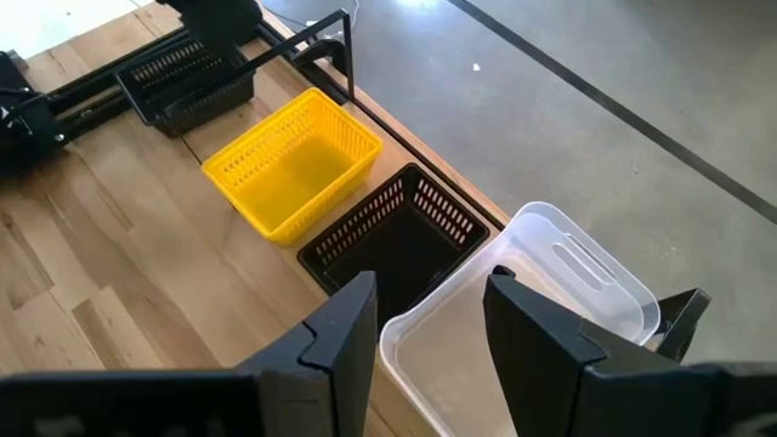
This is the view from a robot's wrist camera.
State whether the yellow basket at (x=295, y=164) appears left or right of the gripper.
Left.

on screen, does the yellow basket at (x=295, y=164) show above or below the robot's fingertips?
Above.

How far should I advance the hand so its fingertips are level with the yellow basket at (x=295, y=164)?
0.399 m.

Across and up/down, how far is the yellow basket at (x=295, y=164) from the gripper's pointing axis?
Left by 0.139 m, down by 0.055 m.

